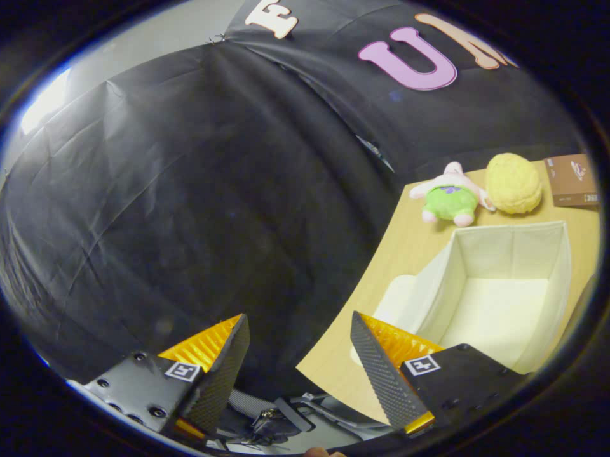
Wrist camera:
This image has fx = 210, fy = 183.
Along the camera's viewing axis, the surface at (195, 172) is 46.1 cm out.
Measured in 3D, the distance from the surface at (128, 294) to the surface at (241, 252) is 33.4 cm.
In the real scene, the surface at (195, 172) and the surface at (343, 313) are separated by 55.4 cm, point to point.
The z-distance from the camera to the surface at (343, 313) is 47.5 cm.
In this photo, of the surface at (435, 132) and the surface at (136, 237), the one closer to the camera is the surface at (136, 237).
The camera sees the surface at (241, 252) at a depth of 51.4 cm.
